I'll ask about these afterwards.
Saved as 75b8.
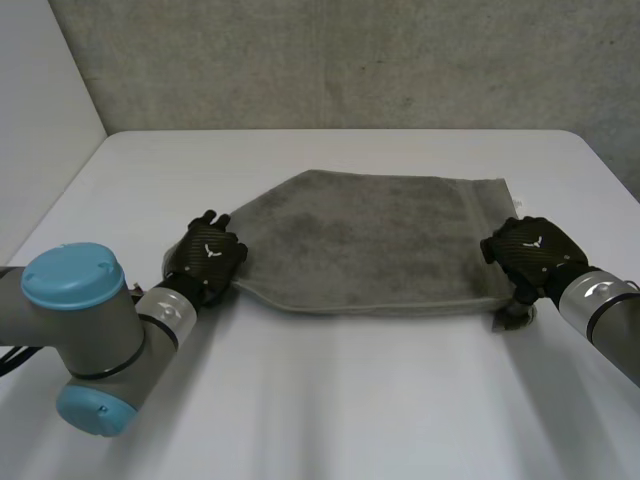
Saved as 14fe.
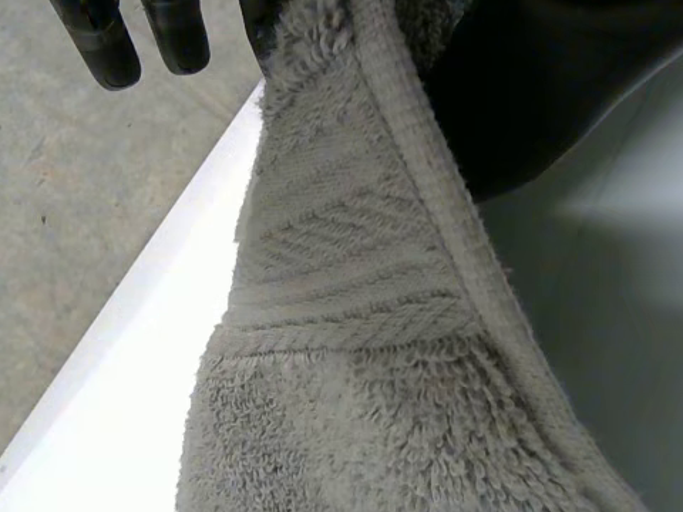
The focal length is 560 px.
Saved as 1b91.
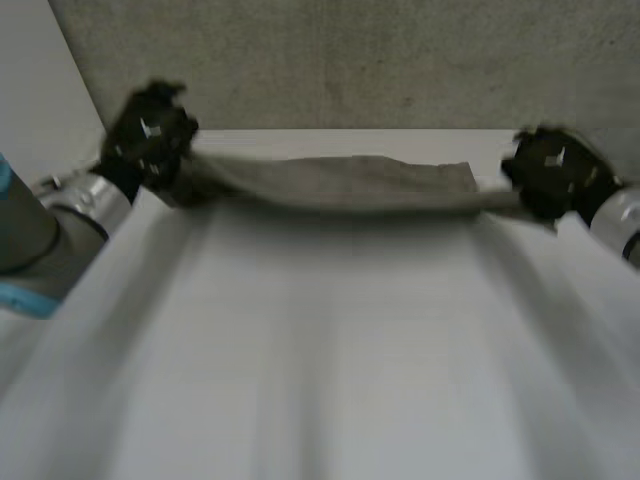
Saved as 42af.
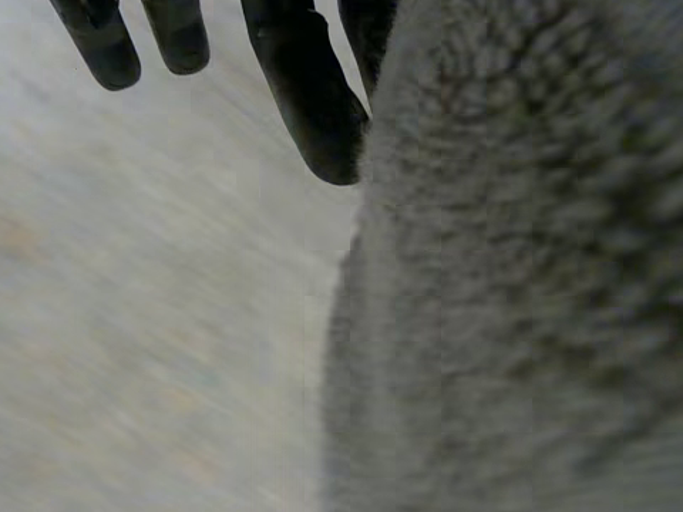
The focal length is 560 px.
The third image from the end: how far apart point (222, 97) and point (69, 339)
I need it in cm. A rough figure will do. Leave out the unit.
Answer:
32
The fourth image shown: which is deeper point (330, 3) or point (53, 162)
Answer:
point (330, 3)
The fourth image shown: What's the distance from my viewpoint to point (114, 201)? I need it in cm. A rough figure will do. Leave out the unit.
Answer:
54
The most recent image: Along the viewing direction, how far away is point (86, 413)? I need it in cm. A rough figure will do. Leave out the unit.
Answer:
51
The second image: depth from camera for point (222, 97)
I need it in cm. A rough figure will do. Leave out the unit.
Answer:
65
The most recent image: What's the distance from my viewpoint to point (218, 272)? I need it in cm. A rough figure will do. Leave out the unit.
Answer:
56
